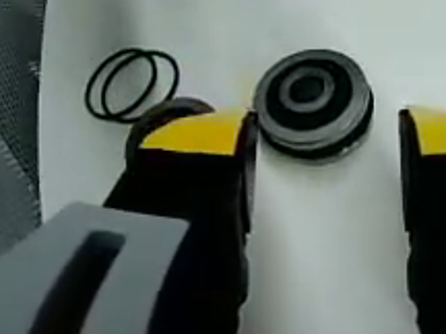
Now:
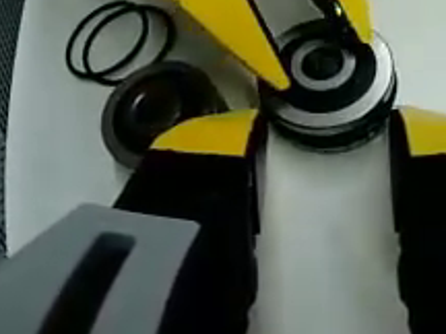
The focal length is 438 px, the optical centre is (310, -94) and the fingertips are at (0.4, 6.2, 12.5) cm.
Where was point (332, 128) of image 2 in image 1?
[318, 142]
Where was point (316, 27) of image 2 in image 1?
[302, 57]
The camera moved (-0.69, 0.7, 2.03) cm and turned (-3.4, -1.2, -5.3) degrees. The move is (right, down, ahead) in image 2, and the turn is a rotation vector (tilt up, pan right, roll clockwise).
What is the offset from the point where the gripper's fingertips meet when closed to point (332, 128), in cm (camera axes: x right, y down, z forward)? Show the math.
Same point in image 1: (318, 142)
Lens distortion: too large to triangulate
Estimated depth ~ 10.9 cm
Right of the camera ~ 0.6 cm
Down from the camera ~ 6.1 cm
From the fingertips = (right, down, depth) - fingertips = (0.6, 6.1, 10.9) - (0.4, 6.2, 12.5) = (0.2, -0.1, -1.6) cm
Would closing now pinch that exact spot? yes
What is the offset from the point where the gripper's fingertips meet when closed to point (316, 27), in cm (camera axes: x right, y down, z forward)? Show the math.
Same point in image 1: (302, 57)
Lens distortion: too large to triangulate
Estimated depth ~ 13.5 cm
Right of the camera ~ 0.2 cm
Down from the camera ~ 3.9 cm
From the fingertips = (right, down, depth) - fingertips = (0.2, 3.9, 13.5) - (0.4, 6.2, 12.5) = (-0.2, -2.3, 1.0) cm
Would closing now pinch that exact spot? no
